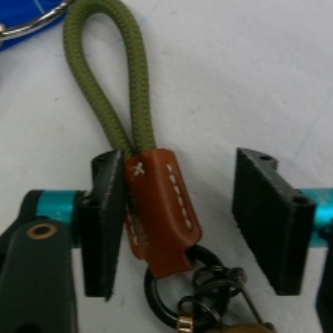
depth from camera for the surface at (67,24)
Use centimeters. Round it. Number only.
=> 12
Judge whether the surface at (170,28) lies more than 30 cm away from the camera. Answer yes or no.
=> no
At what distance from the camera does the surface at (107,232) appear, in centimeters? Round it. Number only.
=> 7
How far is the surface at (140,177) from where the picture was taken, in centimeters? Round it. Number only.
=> 10
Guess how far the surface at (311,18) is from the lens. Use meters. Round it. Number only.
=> 0.12
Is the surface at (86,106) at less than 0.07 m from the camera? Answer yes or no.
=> no
